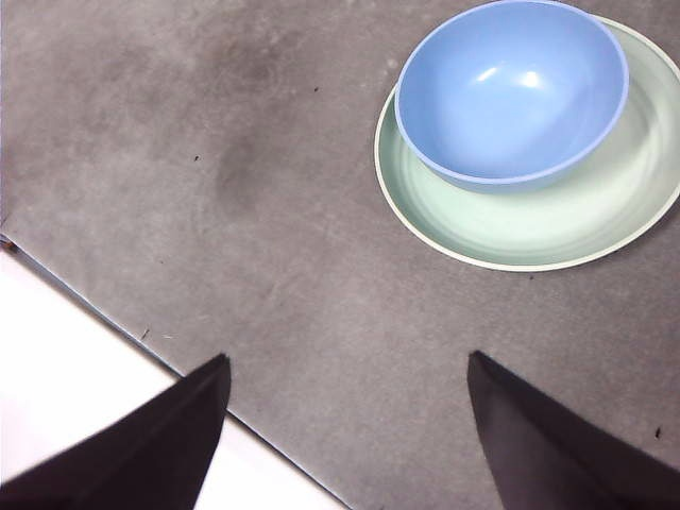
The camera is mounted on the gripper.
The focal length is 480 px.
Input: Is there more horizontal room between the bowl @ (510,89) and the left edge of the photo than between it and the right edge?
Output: Yes.
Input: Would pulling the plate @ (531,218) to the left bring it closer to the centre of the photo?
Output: Yes.
